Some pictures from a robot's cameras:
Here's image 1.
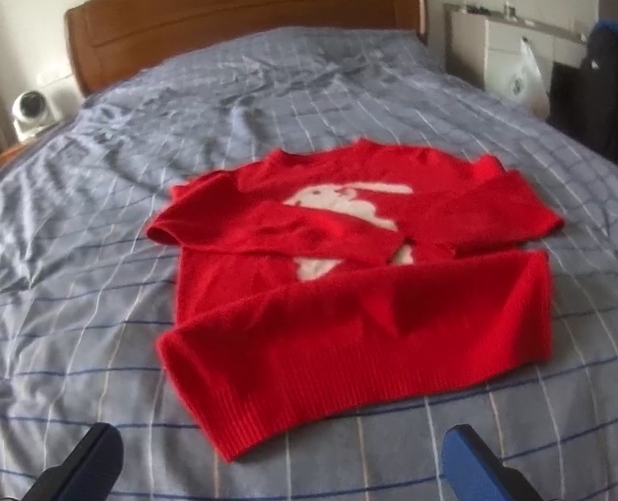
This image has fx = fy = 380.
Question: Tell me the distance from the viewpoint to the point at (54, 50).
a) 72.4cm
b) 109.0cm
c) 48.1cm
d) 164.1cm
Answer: d) 164.1cm

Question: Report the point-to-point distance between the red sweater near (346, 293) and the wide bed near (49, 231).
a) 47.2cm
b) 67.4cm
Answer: a) 47.2cm

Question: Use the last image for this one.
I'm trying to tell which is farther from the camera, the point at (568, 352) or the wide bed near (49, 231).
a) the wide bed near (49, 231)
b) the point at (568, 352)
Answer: a) the wide bed near (49, 231)

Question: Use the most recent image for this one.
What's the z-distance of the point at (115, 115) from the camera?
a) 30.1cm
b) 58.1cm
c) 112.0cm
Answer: c) 112.0cm

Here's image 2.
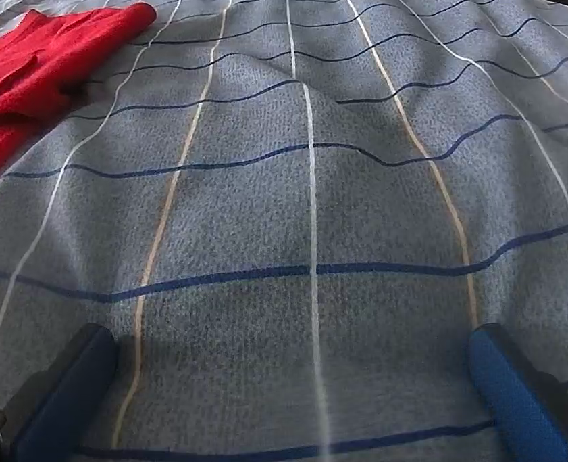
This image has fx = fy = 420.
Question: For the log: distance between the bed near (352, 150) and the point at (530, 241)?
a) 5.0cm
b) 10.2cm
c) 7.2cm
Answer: c) 7.2cm

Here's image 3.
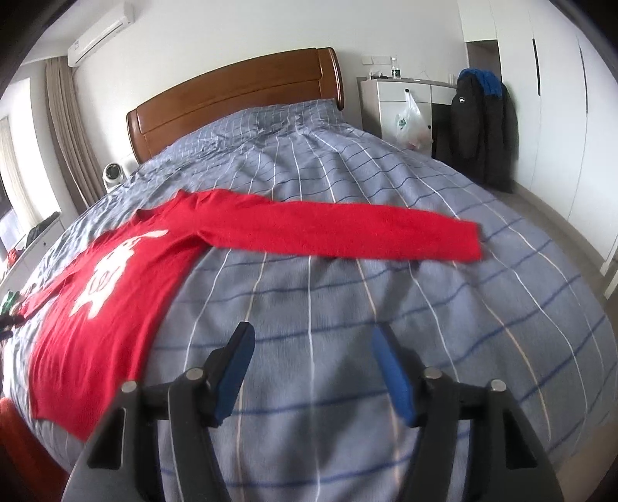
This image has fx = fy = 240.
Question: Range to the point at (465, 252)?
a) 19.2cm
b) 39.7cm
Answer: a) 19.2cm

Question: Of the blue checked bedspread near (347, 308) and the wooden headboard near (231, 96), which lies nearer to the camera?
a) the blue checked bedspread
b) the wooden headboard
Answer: a) the blue checked bedspread

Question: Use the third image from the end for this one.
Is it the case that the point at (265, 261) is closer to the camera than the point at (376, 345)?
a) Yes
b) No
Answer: b) No

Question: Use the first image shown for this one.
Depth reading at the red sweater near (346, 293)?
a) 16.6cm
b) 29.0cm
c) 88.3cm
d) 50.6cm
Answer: b) 29.0cm

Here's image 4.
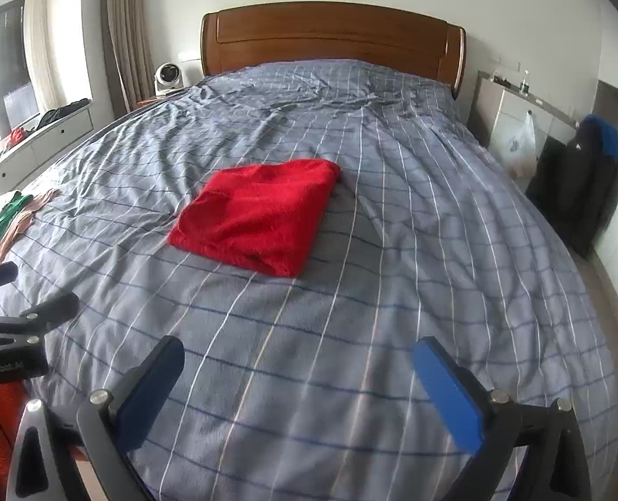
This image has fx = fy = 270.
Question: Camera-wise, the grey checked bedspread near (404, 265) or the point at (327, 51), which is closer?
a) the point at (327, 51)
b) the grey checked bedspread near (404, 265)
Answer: b) the grey checked bedspread near (404, 265)

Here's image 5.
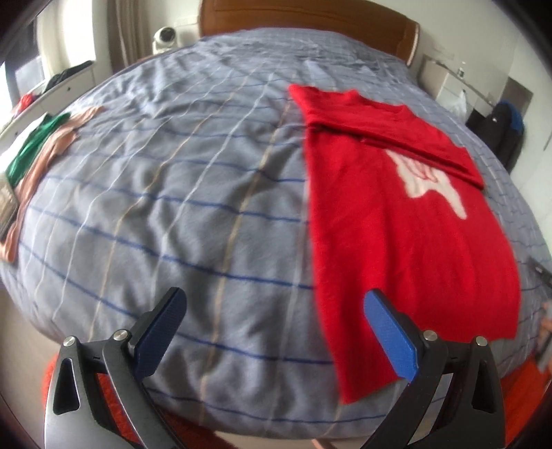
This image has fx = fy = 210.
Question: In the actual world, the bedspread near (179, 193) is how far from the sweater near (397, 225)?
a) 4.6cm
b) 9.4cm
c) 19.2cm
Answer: c) 19.2cm

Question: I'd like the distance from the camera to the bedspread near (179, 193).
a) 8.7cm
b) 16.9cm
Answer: b) 16.9cm

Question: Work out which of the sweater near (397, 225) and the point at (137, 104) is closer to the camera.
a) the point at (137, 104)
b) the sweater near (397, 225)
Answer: b) the sweater near (397, 225)

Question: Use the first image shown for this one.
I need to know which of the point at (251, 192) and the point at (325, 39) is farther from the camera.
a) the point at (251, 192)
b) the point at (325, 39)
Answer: b) the point at (325, 39)

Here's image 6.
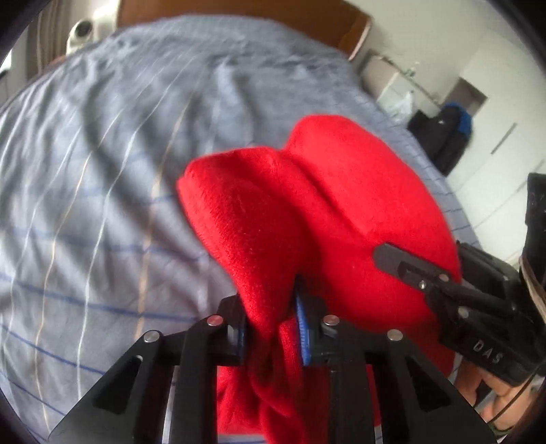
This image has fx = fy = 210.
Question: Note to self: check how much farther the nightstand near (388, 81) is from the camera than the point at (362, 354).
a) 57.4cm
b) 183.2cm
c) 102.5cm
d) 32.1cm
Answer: c) 102.5cm

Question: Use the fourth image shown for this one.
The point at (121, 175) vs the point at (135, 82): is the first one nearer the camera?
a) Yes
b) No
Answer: a) Yes

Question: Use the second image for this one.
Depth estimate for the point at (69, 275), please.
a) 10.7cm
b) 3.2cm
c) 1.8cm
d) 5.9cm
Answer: a) 10.7cm

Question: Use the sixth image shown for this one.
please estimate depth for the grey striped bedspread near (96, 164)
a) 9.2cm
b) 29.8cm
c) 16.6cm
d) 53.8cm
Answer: c) 16.6cm

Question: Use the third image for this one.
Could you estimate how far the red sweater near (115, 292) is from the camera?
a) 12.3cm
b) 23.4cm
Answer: b) 23.4cm

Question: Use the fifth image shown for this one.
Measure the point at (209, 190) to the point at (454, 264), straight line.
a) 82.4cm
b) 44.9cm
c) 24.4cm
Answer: c) 24.4cm

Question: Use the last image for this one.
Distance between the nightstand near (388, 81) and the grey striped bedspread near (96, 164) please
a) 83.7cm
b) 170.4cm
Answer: b) 170.4cm

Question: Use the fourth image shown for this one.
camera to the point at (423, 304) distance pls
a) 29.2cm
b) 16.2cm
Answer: a) 29.2cm

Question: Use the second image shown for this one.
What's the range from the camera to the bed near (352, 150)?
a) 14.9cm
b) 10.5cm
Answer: a) 14.9cm

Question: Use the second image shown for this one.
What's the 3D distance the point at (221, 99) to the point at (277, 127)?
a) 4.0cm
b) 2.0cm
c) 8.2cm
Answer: a) 4.0cm

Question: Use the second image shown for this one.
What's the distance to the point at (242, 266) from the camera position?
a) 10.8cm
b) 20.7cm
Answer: a) 10.8cm

